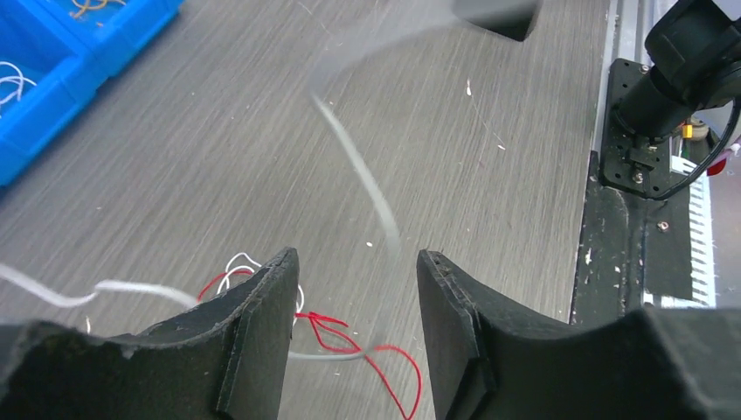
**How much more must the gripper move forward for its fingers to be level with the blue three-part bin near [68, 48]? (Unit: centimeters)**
Something like 26.0 centimeters.

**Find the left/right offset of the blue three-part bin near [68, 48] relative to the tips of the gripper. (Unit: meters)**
For the blue three-part bin near [68, 48]: 0.278 meters to the left.

